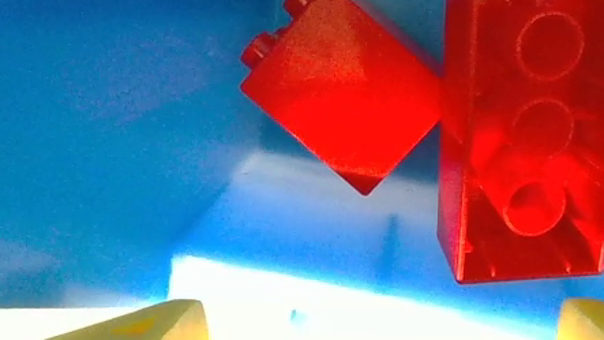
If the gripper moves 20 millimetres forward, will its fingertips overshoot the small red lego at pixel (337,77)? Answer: nope
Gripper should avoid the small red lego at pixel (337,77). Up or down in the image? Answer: down
